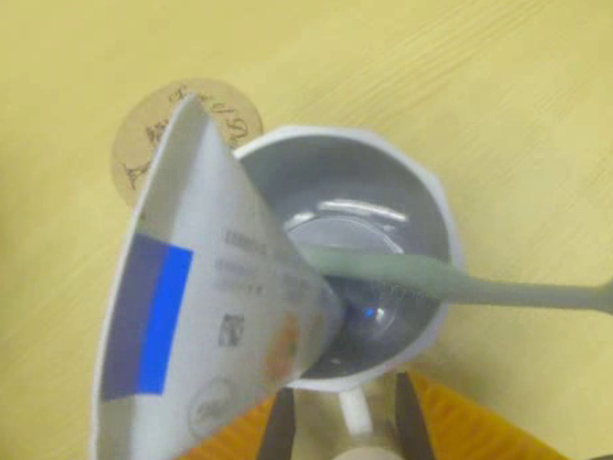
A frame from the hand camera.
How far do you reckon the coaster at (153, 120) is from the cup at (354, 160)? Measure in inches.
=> 6.2
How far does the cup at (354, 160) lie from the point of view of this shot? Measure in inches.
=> 5.0
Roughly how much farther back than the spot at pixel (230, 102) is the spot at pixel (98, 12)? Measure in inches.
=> 1.6
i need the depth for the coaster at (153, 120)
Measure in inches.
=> 9.2
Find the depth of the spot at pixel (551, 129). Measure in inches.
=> 8.0
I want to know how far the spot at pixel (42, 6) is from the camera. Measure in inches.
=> 11.2
